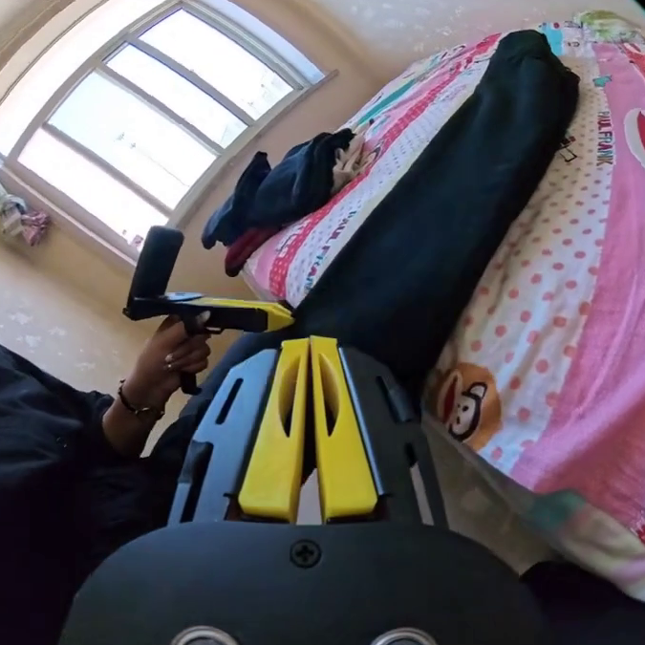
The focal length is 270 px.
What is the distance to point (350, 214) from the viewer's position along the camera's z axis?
38.7 cm

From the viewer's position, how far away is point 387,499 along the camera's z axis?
5.7 centimetres

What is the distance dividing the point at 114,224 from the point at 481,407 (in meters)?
1.81

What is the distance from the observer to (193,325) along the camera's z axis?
0.844 feet

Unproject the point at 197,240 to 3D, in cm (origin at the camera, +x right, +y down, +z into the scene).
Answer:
(-68.7, -46.9, 135.6)

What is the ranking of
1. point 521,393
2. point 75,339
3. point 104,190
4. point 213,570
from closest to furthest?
point 213,570 < point 521,393 < point 75,339 < point 104,190

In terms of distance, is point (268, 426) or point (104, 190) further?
point (104, 190)

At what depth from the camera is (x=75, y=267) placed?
109.8 centimetres

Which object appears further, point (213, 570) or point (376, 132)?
point (376, 132)

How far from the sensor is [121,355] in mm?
1050

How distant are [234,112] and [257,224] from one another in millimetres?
1281

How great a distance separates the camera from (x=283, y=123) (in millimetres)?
1293

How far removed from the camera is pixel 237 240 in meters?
0.70

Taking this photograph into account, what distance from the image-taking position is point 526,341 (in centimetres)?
13.0

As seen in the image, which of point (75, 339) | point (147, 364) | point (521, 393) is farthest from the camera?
point (75, 339)

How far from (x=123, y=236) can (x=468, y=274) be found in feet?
5.52

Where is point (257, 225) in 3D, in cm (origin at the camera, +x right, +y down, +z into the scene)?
(-16.0, -24.5, 63.9)

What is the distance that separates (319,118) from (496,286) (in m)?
1.67

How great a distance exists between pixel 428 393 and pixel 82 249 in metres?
1.74

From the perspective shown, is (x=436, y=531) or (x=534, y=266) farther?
(x=534, y=266)

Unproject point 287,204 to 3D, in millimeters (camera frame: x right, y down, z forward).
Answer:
(-75, -260, 558)

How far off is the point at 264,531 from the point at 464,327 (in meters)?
0.17

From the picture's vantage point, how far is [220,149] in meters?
1.33
